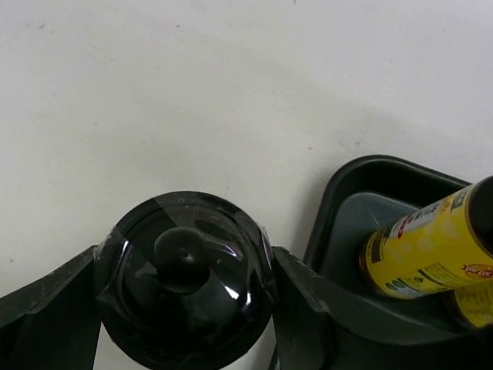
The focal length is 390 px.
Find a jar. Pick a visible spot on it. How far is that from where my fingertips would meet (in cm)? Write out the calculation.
Where the fingertips would meet: at (188, 256), depth ~ 14.9 cm
Jar: at (183, 257), depth ~ 10.2 cm
Ahead = object depth - fingertip depth = 10.2 - 14.9 = -4.7 cm
Right of the fingertips ~ 0.0 cm
Down from the fingertips ~ -0.5 cm
Total distance = sqrt(ahead**2 + right**2 + down**2) = sqrt((-4.7)**2 + 0.0**2 + (-0.5)**2) = 4.7 cm
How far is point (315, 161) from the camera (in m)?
0.26
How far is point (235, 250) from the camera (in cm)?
12.4
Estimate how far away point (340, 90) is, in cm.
27.9
